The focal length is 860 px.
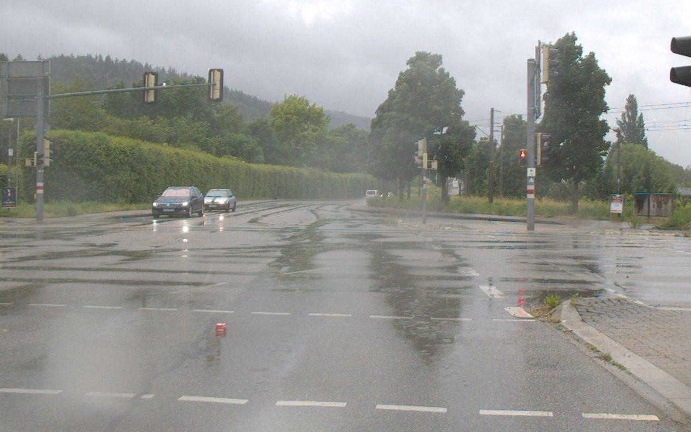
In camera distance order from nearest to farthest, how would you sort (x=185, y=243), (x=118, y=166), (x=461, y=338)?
(x=461, y=338), (x=185, y=243), (x=118, y=166)

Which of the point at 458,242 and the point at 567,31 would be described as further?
the point at 567,31

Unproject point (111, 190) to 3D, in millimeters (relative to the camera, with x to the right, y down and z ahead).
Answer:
(-13721, -1400, 50889)

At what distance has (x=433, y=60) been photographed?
53708 millimetres

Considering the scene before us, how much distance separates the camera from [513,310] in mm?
10637

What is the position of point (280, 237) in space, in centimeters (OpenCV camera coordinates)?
(-185, 58, 2470)

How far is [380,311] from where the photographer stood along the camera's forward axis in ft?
34.3

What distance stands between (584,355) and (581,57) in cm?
3961

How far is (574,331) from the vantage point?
357 inches

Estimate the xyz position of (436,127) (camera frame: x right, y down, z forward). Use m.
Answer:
(5.71, -5.25, 53.36)

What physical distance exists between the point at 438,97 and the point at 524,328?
43737 millimetres

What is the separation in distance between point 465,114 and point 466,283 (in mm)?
42267

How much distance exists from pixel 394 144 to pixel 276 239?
30.1 m

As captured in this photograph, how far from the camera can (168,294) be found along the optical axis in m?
11.8

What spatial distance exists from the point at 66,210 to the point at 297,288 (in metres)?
32.3

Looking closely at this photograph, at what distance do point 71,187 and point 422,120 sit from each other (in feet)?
71.7

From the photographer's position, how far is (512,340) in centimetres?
854

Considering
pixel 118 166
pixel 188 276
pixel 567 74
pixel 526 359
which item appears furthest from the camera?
pixel 118 166

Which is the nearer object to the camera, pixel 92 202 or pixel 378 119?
pixel 92 202

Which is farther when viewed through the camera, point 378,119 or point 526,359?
point 378,119

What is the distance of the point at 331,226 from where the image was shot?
102 ft

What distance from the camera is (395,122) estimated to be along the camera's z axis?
52772mm

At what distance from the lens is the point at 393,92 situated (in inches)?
2530
